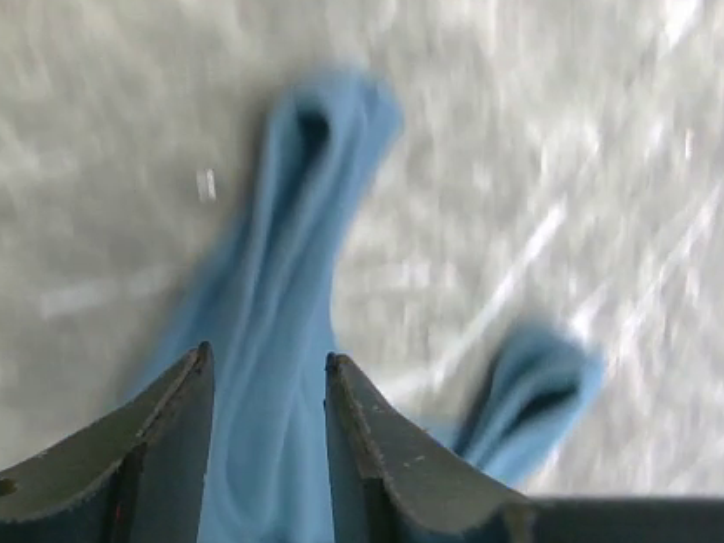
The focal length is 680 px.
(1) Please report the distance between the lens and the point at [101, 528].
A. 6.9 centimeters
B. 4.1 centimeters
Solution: A. 6.9 centimeters
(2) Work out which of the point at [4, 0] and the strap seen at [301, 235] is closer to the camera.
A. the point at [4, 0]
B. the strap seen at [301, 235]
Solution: A. the point at [4, 0]
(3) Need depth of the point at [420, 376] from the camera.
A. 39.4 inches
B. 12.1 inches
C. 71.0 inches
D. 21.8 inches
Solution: B. 12.1 inches
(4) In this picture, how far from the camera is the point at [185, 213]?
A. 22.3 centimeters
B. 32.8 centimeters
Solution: A. 22.3 centimeters
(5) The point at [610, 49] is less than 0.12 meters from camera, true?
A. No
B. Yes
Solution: A. No
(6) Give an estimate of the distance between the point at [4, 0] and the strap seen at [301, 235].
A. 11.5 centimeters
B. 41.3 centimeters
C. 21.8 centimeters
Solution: A. 11.5 centimeters
